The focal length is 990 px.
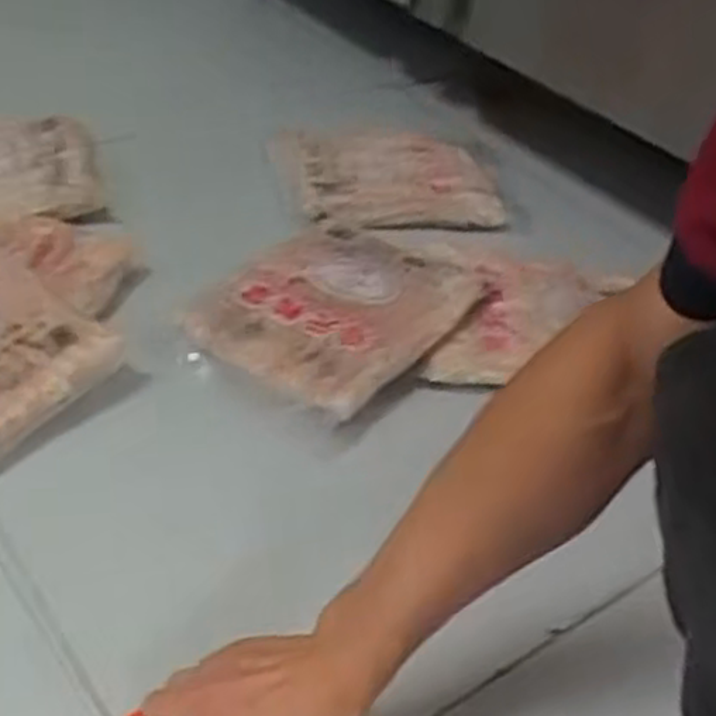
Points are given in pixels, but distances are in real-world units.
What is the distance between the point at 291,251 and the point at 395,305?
0.440 feet

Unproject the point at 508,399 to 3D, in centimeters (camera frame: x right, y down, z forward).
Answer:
(7.2, 2.0, 48.0)

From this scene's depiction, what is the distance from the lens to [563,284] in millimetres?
1068

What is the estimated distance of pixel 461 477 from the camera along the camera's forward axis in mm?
478

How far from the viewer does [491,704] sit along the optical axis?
2.253 feet

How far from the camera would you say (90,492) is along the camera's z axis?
2.616 ft

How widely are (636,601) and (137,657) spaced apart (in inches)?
15.13

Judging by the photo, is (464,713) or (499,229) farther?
(499,229)

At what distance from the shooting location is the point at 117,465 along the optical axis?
2.667ft

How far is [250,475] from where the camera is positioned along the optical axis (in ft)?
2.727

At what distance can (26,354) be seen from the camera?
80.6cm

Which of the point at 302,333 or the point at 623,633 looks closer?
the point at 623,633

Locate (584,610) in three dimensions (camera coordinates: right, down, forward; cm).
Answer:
(17.1, 19.1, 76.6)

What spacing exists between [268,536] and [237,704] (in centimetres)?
28.1

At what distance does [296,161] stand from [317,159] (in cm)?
2.9

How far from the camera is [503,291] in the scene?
102.1cm

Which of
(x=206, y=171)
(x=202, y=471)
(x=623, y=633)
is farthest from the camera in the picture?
(x=206, y=171)

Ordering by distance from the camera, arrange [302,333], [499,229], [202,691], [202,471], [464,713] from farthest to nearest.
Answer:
[499,229] → [302,333] → [202,471] → [464,713] → [202,691]

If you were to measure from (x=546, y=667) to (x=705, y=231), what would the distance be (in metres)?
0.476

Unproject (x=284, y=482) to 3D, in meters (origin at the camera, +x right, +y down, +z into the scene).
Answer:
(-0.062, 0.104, 0.835)

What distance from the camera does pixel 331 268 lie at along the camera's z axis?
3.291ft

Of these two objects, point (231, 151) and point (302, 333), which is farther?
point (231, 151)

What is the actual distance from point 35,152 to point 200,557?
52.9 cm
